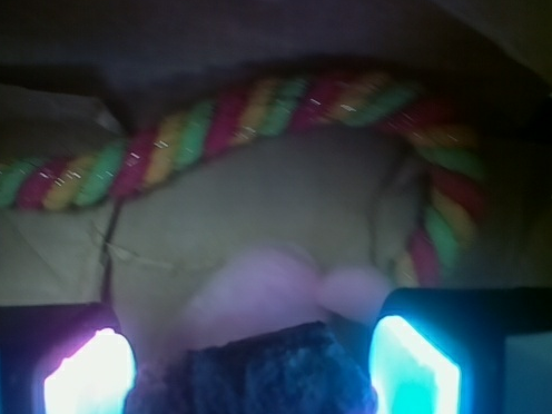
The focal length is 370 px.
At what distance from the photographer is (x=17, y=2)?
0.088 meters

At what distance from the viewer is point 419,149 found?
4.73 inches

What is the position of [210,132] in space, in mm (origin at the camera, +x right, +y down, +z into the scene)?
(-20, -23, 113)

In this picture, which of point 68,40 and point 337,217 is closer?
point 68,40

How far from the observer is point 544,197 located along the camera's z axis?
13.1cm

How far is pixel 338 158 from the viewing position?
0.133 meters

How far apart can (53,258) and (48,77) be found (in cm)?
6.4

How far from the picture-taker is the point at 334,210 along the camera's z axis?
0.135 m

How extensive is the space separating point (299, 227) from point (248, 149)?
3.3 cm

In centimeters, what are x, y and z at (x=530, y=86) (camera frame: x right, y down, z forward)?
(7.9, -3.7, 11.4)

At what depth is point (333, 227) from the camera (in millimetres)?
136

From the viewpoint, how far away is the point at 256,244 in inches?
5.21

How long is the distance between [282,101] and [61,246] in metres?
0.091

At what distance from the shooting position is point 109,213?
123 mm

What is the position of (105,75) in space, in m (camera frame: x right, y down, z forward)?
(-0.057, -0.045, 0.116)

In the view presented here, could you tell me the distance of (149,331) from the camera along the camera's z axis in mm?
129

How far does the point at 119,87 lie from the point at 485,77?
11.6 centimetres

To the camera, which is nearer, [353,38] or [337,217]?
[353,38]

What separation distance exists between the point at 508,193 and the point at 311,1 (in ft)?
0.314

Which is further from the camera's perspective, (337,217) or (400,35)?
(337,217)

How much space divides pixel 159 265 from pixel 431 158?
0.097 meters
